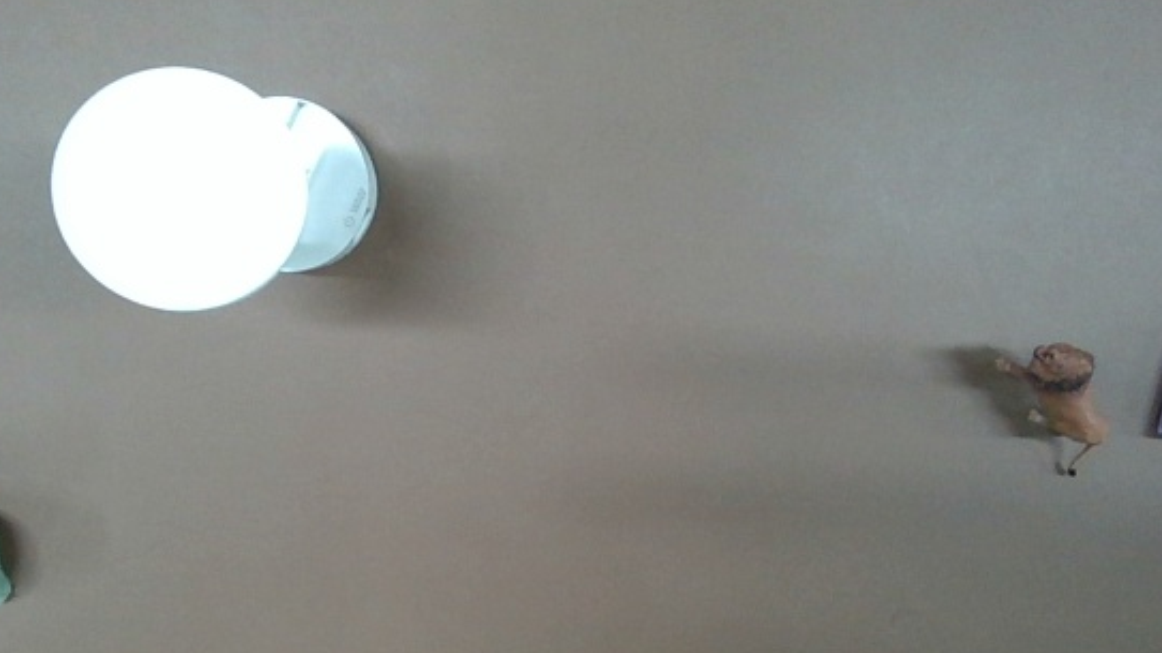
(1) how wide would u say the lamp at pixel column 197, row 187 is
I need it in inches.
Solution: 4.4 inches.
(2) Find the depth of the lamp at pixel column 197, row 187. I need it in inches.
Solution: 15.3 inches.
